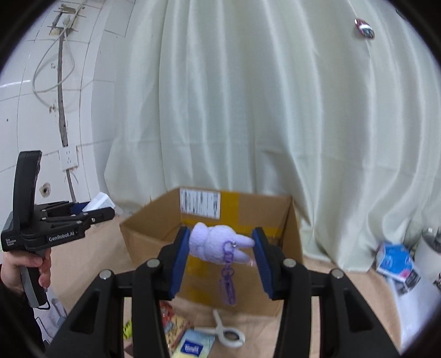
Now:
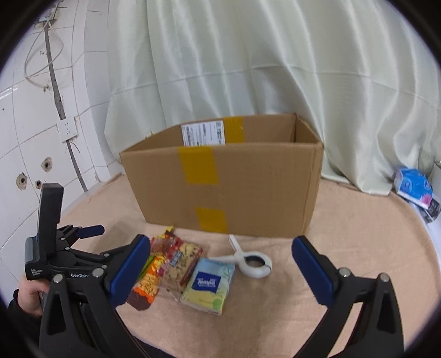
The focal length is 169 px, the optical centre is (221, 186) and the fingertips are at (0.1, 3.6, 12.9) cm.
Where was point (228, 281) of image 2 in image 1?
[209, 349]
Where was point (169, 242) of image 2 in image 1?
[162, 311]
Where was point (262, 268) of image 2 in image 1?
[236, 341]
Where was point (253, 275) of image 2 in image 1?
[229, 345]
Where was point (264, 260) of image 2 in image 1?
[238, 336]
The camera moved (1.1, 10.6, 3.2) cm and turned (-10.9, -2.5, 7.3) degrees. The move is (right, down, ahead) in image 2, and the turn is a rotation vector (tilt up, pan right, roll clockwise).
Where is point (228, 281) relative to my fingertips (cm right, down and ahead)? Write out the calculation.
Match in image 1: (209, 349)
Lens distortion: too large to triangulate
Depth by eye ≈ 19.0 cm
Right of the camera ≈ 0.9 cm
Down from the camera ≈ 12.0 cm
From the fingertips = (right, down, depth) - fingertips = (0.9, 12.0, 19.0) - (0.1, 3.6, 12.9) = (0.8, 8.4, 6.1) cm
Between the fingers? no
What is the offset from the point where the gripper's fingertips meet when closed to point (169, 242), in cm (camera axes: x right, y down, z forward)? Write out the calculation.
Match in image 1: (162, 311)
Lens distortion: too large to triangulate
Depth by eye ≈ 24.6 cm
Right of the camera ≈ -8.2 cm
Down from the camera ≈ 8.7 cm
From the fingertips = (right, down, depth) - fingertips = (-8.2, 8.7, 24.6) - (0.1, 3.6, 12.9) = (-8.3, 5.1, 11.7) cm
Between the fingers? no
